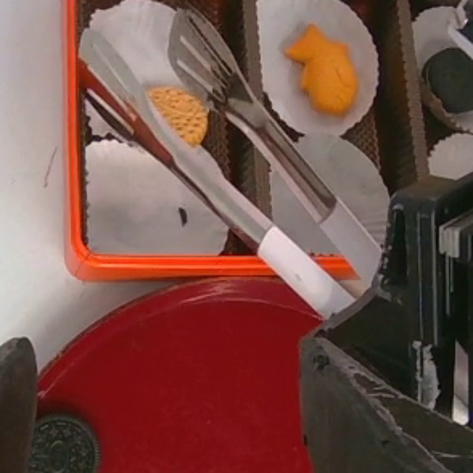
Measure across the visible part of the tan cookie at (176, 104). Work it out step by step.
Physical size ≈ 3.9 cm
Edges: (162, 87), (204, 135)
Size in pixels = √((204 - 162)² + (135 - 87)²) = 64 px
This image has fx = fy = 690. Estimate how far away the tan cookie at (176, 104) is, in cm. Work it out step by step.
Depth = focal length × physical size / size in pixels = 690 × 3.9 / 64 = 42.0 cm
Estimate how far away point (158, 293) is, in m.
0.387
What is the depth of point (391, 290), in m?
0.232
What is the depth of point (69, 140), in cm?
36.4
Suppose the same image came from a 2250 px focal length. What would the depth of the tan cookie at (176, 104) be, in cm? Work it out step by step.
Depth = focal length × physical size / size in pixels = 2250 × 3.9 / 64 = 137.1 cm
